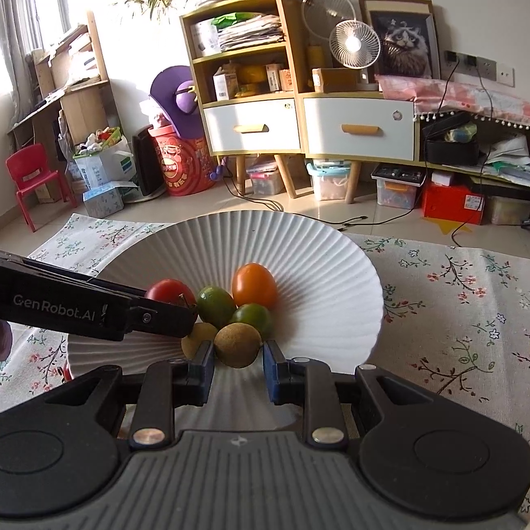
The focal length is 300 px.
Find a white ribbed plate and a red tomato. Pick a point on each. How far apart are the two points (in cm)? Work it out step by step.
White ribbed plate: at (322, 265), depth ≈ 21.1 cm
Red tomato: at (169, 290), depth ≈ 18.7 cm
Difference in the image plane ≈ 10.4 cm
Depth difference = 21.1 - 18.7 = 2.4 cm
Distance = √(difference in the image plane² + depth difference²) = √(10.4² + 2.4²) = 10.7 cm
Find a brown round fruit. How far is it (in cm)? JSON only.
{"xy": [238, 345], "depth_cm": 13.5}
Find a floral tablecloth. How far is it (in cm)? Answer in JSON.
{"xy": [464, 310], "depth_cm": 17.4}
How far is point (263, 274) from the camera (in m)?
0.205
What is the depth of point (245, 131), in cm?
98.3
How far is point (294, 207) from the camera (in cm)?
105.6
